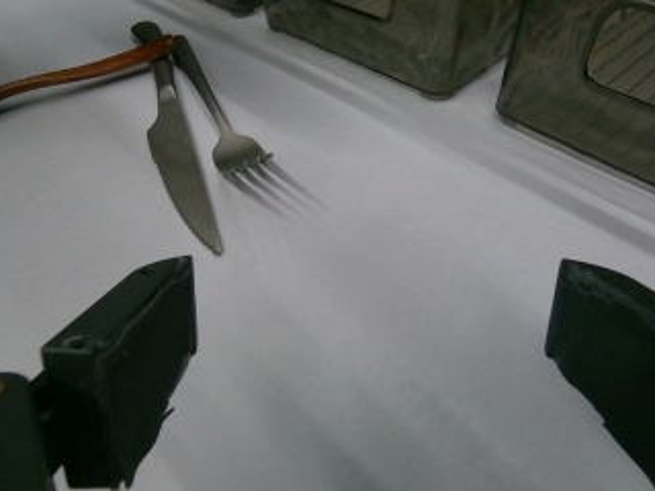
[request] From the camera, how far is the knife at column 183, row 168? Answer in centimeters. A rough figure will do. Just the number.
[reply] 21
[request] point column 410, row 166 further than 40 cm from cam
[reply] no
[request] I'm checking: point column 430, row 211 further than 8 cm from the camera?
[reply] yes
[request] Depth reading at point column 600, row 463? Answer in centimeters. A rough figure will do. Just the number.
[reply] 12
[request] How much distance lies between point column 617, row 203 and the knife at column 183, row 168, point to point? Answer in centimeters. A rough figure will do. Just the number.
[reply] 19
